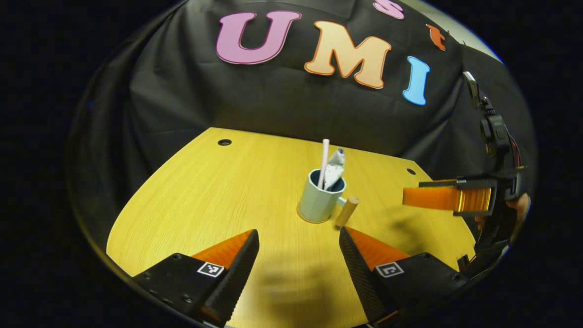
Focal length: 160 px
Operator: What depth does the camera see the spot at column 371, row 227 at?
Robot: That's 32.5 cm.
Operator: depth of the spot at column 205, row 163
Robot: Looks like 42.6 cm.
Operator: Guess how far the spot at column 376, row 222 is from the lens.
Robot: Roughly 34.1 cm from the viewpoint.
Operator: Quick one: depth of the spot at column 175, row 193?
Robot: Somewhere near 30.3 cm.
